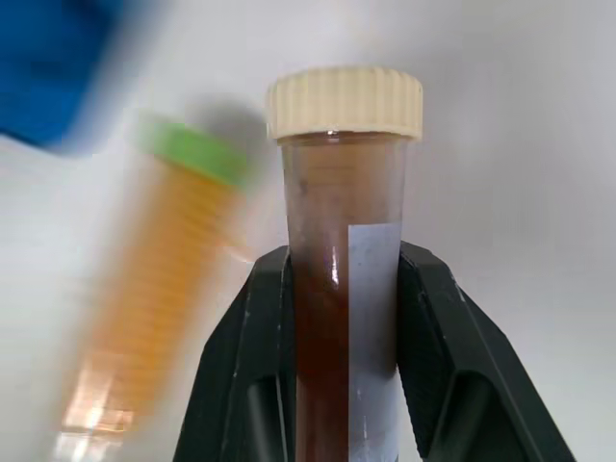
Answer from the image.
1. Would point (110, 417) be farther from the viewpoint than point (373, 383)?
yes
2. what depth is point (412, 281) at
0.075m
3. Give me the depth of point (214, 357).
0.062m
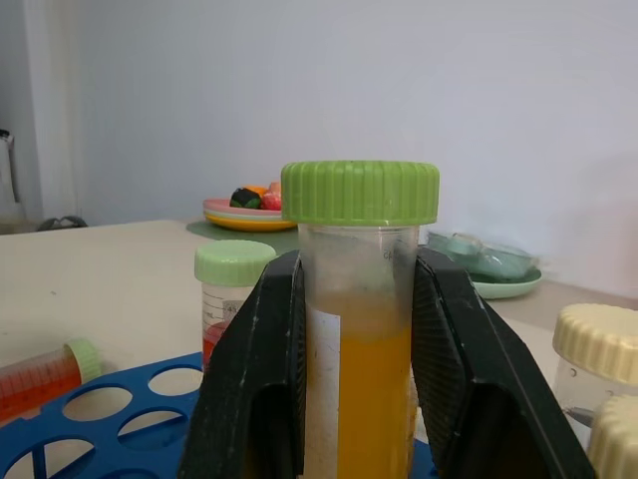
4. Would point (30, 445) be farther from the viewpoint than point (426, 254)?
yes
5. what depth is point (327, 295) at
0.081m
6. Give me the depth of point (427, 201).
0.078m
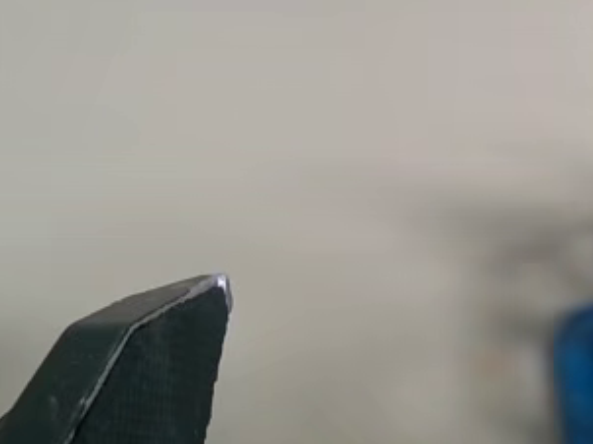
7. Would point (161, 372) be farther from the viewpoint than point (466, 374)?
no
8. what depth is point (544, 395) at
0.215m
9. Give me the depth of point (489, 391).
0.211m
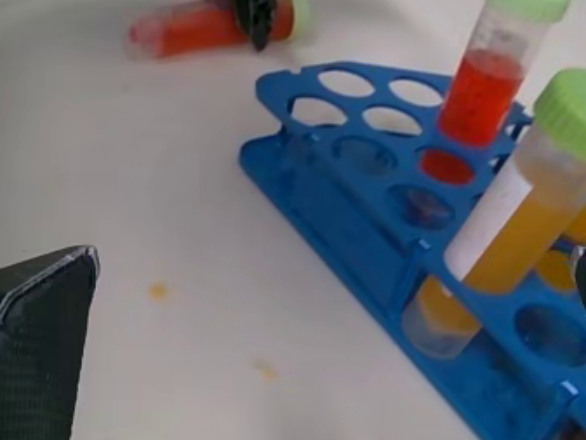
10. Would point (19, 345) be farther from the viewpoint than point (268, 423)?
no
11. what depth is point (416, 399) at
0.264m
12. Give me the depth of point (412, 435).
0.252m
